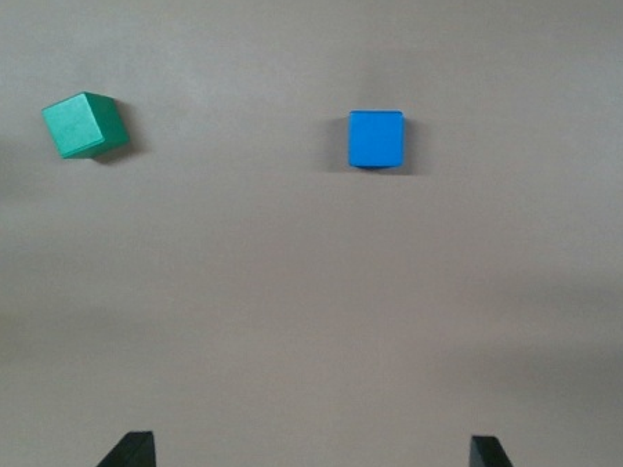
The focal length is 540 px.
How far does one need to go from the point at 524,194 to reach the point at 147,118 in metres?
0.391

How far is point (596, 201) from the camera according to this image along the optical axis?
1.683 feet

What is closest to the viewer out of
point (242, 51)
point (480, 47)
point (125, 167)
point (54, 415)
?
point (480, 47)

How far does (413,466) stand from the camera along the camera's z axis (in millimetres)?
579

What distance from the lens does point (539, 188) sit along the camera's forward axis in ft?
1.704

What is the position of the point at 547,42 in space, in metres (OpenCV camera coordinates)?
(0.226, -0.183, 0.500)

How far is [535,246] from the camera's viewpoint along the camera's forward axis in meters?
0.528

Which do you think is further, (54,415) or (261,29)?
(54,415)

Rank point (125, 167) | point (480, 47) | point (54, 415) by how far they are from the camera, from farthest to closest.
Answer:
1. point (54, 415)
2. point (125, 167)
3. point (480, 47)

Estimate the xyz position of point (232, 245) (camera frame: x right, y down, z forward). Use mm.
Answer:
(-82, 13, 573)

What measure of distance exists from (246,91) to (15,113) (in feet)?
0.811

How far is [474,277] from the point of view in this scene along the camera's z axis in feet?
1.774

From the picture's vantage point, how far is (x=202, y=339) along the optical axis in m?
0.593

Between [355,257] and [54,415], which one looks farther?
[54,415]

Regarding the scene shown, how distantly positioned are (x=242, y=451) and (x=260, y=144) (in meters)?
0.343

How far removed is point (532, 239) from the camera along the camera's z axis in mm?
527

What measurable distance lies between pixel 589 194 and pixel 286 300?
1.076 ft

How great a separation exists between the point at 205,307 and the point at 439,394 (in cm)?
27.1

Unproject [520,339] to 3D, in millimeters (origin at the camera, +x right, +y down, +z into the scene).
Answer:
(219, 111, 543)

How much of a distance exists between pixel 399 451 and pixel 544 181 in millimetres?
329

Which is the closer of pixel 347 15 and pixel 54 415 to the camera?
pixel 347 15

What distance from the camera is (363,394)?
575 mm

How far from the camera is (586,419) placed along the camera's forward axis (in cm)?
54.4
